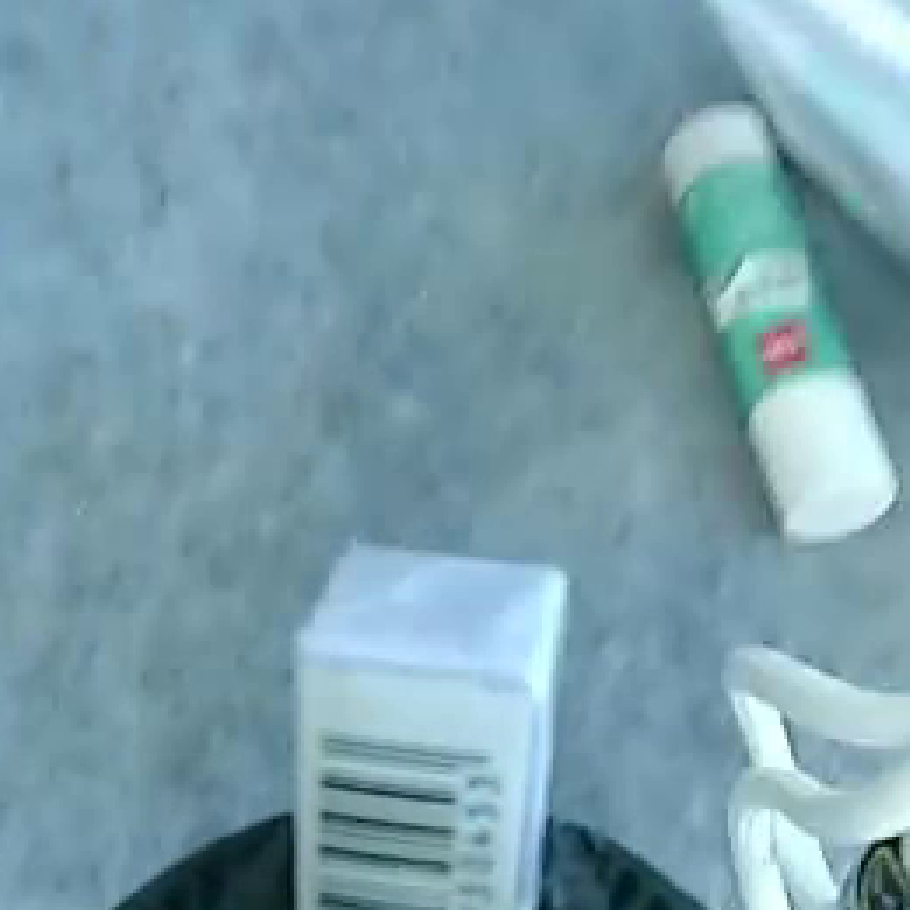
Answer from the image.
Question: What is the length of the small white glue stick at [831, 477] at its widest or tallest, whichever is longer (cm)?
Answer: close to 8.5 centimeters

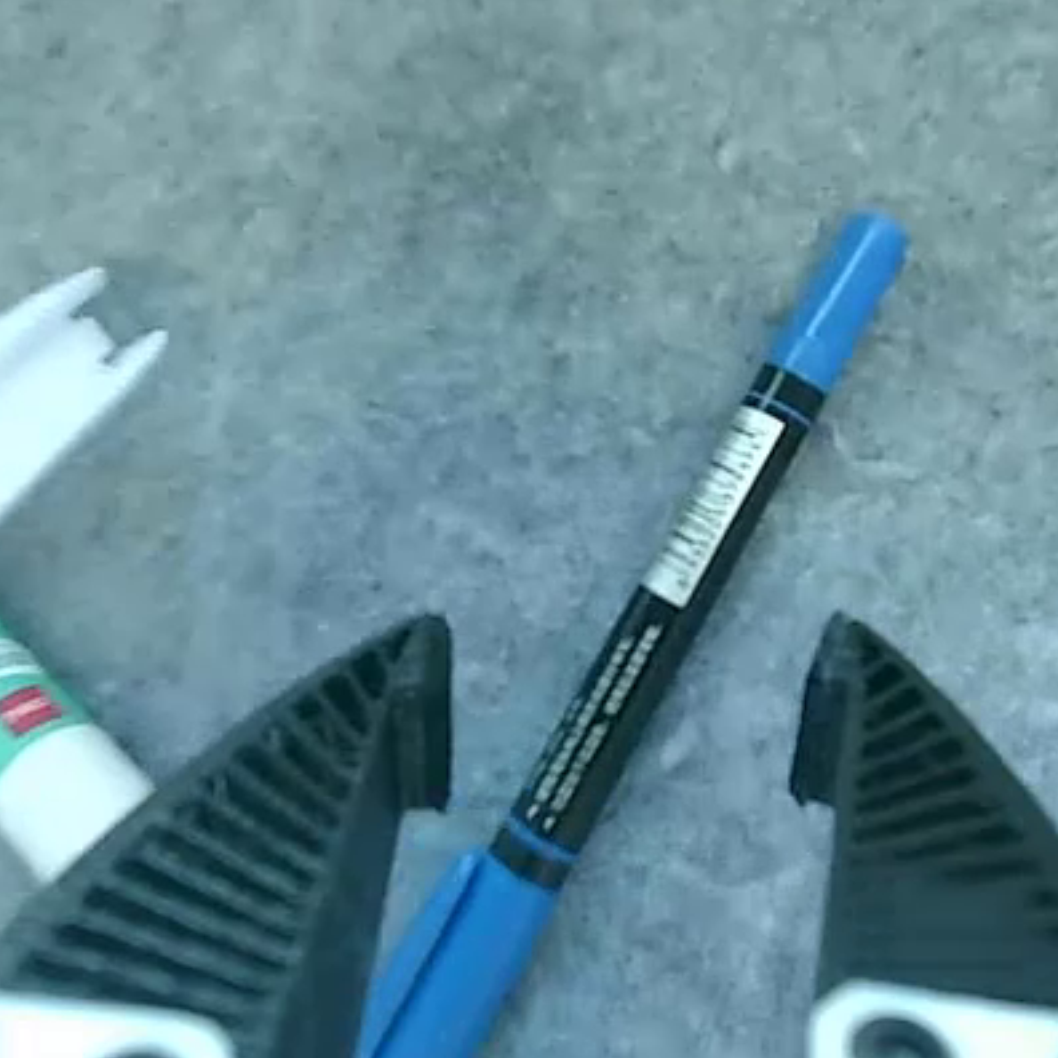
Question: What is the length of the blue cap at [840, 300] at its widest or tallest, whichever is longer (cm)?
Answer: close to 2.7 centimeters

